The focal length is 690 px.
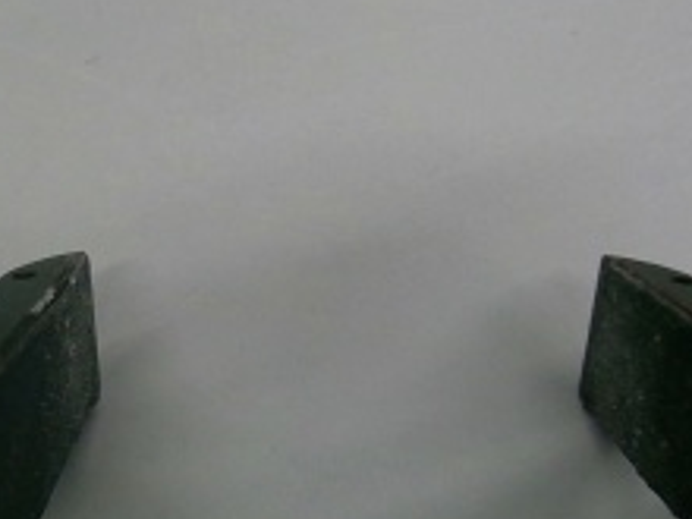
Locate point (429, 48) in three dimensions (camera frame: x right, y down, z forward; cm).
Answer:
(1.7, -4.4, 14.6)

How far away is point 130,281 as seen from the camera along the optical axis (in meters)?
0.116

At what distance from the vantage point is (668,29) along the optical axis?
15.3 centimetres

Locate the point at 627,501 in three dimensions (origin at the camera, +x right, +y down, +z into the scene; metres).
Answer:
(0.042, 0.037, 0.108)

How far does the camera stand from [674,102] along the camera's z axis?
0.144 meters

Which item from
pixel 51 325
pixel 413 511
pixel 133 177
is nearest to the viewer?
pixel 51 325

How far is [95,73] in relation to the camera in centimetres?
13.7

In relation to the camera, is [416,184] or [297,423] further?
[416,184]

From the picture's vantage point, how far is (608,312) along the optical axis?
0.092 m

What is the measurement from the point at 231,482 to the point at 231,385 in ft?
0.050

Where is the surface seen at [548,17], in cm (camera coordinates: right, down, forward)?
(4.3, -5.3, 15.3)

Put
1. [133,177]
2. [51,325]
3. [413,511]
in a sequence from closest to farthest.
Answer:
[51,325] < [413,511] < [133,177]

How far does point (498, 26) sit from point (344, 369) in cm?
8.5

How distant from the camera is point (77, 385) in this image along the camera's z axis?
0.277 feet

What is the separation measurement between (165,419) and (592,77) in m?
0.108

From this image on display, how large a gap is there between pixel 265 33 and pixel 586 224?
7.6 centimetres

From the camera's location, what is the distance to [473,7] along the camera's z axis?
0.501ft

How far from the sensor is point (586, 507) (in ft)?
0.350

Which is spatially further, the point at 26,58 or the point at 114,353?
the point at 26,58

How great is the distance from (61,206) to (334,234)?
5.1cm

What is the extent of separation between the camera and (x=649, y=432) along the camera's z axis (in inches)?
3.36
